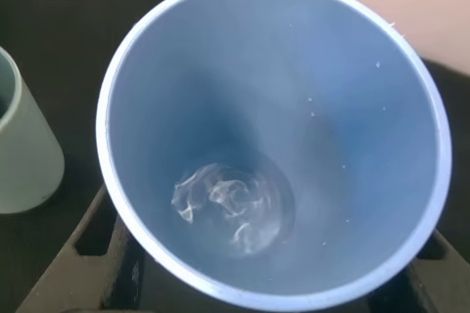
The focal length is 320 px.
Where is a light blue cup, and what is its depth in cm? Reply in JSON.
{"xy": [269, 86], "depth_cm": 11.9}
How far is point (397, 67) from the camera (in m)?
0.085
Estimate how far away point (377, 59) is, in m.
0.089
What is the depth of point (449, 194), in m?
0.306
